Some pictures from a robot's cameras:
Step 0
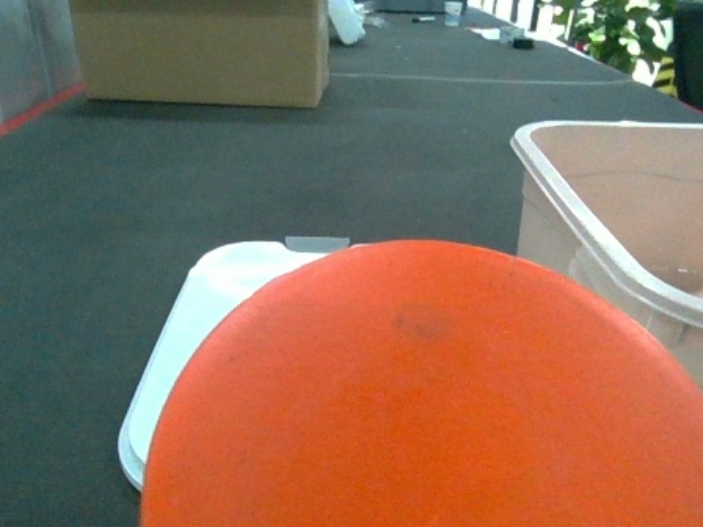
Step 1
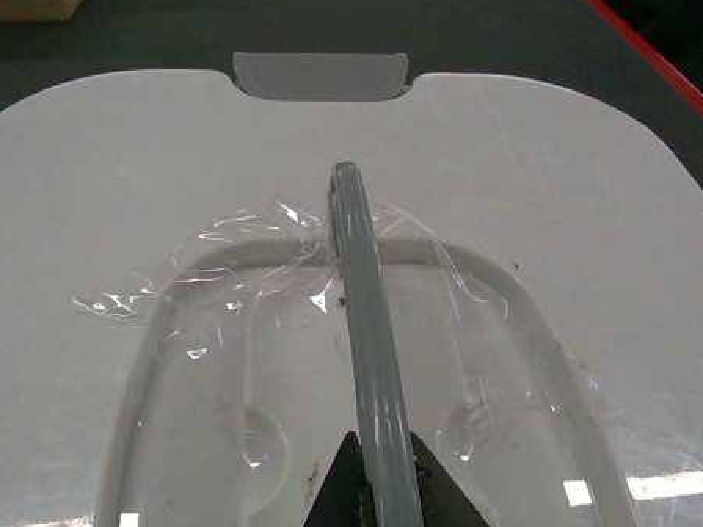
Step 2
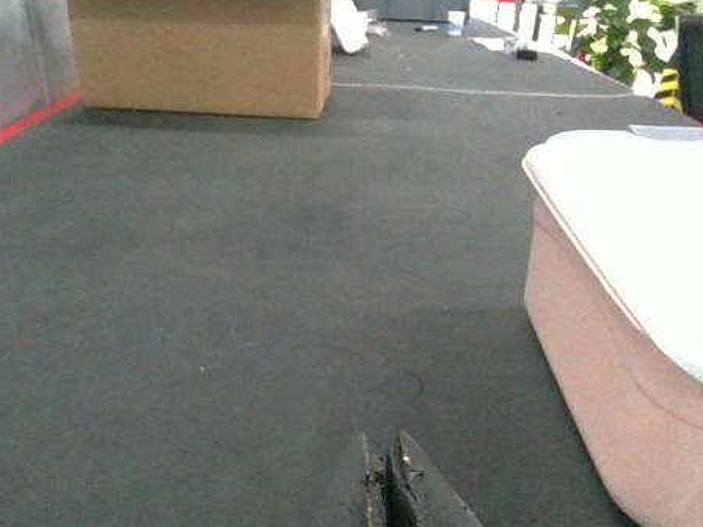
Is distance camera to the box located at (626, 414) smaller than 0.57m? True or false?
True
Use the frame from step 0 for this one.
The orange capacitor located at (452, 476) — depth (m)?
Its depth is about 0.063m.
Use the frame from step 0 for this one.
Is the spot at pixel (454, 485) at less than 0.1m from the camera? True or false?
True
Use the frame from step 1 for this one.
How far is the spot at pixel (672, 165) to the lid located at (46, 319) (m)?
About 0.186m apart.
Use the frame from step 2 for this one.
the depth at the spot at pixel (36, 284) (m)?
Around 0.593m.
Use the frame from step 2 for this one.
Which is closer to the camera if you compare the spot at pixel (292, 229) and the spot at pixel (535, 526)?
The spot at pixel (535, 526) is nearer the lens.
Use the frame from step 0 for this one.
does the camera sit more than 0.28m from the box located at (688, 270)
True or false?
True
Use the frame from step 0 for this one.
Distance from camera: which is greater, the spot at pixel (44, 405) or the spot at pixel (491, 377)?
The spot at pixel (44, 405), I'd say.
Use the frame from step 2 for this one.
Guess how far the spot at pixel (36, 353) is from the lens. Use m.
Around 0.491m.
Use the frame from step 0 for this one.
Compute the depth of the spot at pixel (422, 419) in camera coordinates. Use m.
Looks like 0.066m.
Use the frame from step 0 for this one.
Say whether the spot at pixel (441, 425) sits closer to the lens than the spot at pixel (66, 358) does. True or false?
True
